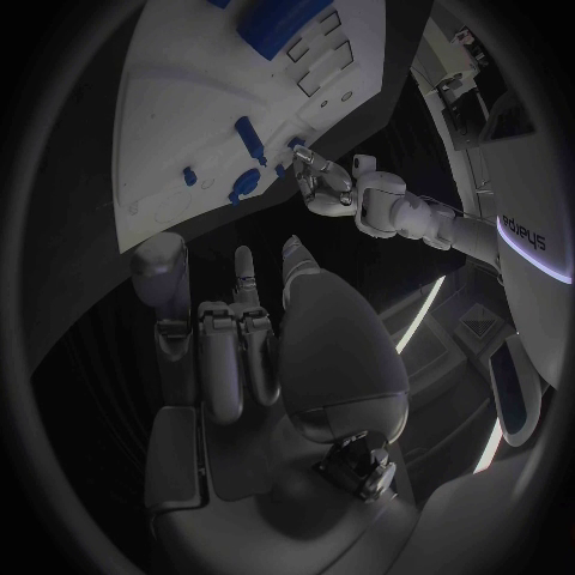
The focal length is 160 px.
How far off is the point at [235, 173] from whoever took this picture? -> Roughly 0.251 metres from the viewpoint.
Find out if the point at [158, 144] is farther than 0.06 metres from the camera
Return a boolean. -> True
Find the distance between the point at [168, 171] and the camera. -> That's 0.122 metres.
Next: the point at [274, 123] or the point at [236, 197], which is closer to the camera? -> The point at [274, 123] is the nearer one.
